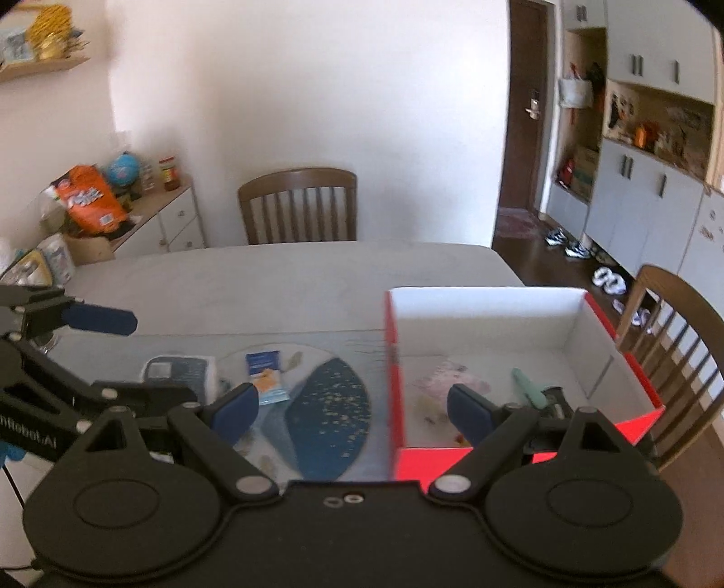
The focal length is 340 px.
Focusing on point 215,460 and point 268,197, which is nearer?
point 215,460

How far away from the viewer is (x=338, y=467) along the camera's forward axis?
1.063 ft

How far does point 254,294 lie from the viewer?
1.904ft

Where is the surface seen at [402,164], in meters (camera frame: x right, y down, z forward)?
(0.185, -0.563, 1.209)

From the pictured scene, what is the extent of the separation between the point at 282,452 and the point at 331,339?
0.618 ft

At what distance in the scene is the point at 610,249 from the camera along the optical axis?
1.848 m

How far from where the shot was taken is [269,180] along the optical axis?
3.745 ft

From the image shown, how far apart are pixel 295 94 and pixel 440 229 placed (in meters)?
0.804

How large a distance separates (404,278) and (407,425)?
1.028 feet

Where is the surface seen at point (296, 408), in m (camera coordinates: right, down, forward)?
(-0.070, 0.117, 0.386)

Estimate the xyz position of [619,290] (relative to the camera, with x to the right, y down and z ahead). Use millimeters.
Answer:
(1756, -131, 1734)

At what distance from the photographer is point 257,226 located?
1257 millimetres

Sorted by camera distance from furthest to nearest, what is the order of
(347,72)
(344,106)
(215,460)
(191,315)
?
(344,106)
(347,72)
(191,315)
(215,460)

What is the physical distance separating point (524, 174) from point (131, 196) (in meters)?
3.038

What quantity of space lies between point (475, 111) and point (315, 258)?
3.042 ft

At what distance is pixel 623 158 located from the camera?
59.98 inches

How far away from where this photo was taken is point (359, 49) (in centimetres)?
93.0

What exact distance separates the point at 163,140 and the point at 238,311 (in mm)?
1066

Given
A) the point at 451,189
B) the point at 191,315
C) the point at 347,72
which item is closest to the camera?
the point at 191,315

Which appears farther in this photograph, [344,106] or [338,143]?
[338,143]

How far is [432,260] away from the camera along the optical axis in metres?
0.655

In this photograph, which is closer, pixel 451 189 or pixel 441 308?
pixel 441 308

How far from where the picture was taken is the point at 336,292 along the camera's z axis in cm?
57.6
